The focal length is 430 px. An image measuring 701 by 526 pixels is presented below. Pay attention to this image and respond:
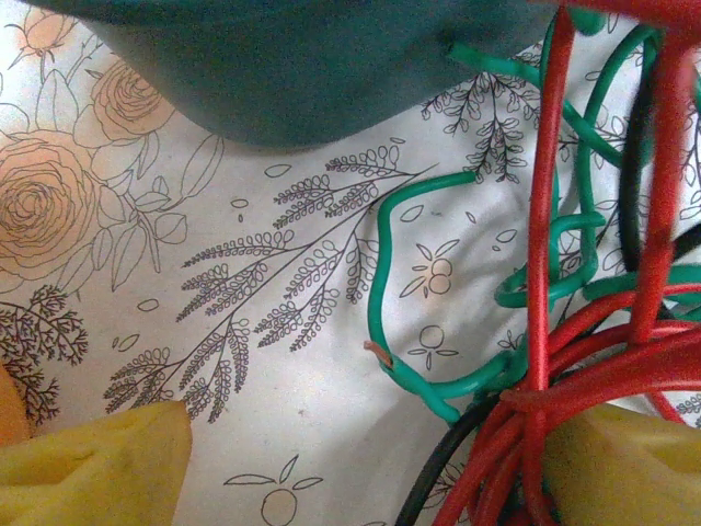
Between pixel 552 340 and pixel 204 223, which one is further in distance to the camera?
pixel 204 223

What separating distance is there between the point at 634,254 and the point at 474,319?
4.0 centimetres

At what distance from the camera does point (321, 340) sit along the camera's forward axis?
102 mm

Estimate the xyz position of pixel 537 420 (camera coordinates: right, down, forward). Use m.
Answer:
(0.032, 0.028, 0.075)

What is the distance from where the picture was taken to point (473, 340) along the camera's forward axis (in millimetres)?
100

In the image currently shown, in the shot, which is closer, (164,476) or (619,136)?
(164,476)

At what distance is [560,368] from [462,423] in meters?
0.02

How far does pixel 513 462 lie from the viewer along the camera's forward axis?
0.261 feet

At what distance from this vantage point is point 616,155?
104mm

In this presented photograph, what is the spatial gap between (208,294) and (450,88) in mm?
81

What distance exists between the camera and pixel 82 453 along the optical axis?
2.81 inches

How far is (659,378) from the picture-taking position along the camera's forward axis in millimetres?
65

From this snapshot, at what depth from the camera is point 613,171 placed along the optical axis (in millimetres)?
105

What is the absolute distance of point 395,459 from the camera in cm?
9.6

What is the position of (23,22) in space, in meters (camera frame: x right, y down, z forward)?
(-0.099, -0.072, 0.127)

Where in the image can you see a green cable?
(380, 269)

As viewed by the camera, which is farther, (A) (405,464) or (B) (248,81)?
(A) (405,464)
